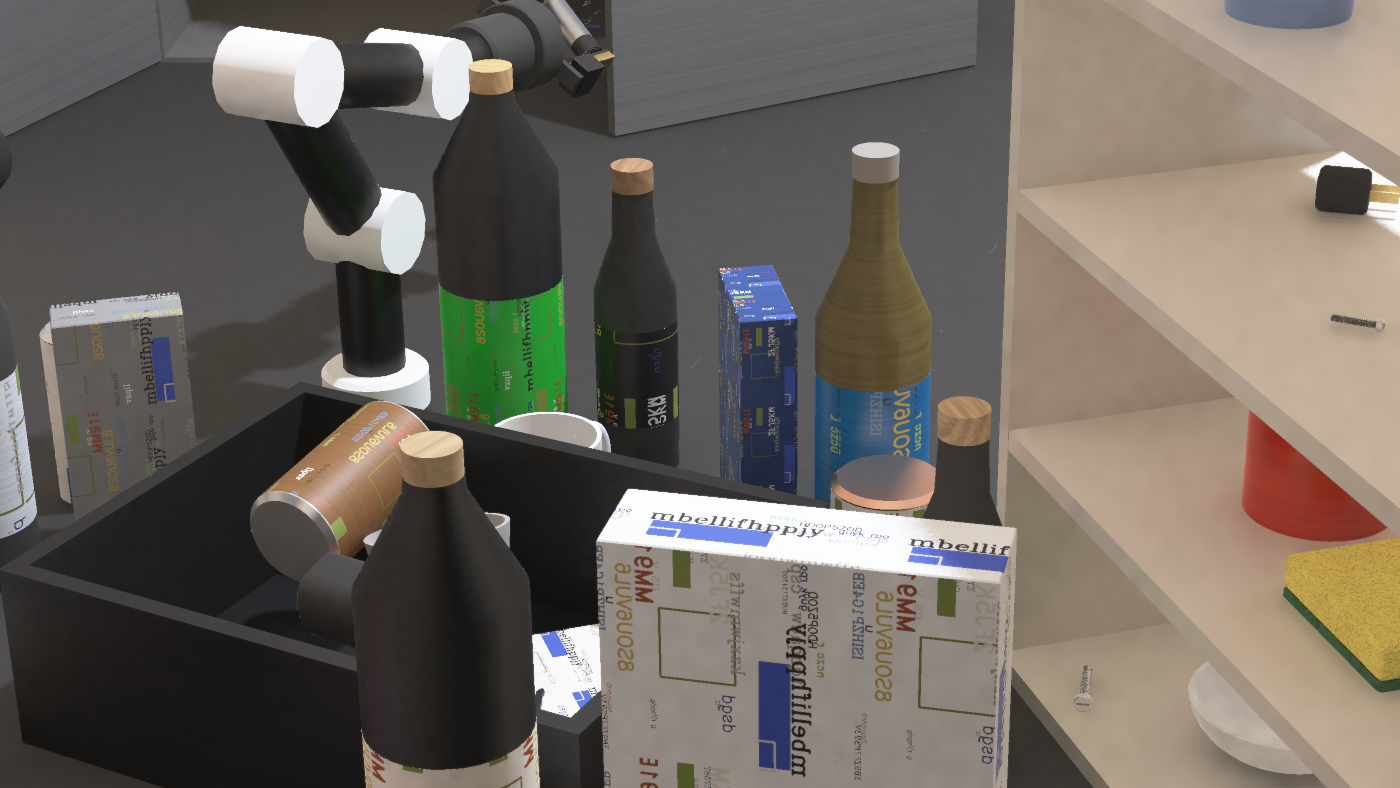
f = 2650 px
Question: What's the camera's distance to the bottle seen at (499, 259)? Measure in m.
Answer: 1.83

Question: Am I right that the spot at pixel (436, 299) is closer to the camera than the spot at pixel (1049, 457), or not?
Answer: No.

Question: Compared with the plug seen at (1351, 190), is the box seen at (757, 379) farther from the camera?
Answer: Yes.

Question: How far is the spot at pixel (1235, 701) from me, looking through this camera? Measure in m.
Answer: 1.60

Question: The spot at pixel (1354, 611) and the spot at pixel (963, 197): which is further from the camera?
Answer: spot at pixel (963, 197)

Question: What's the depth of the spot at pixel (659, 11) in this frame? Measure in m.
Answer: 2.59

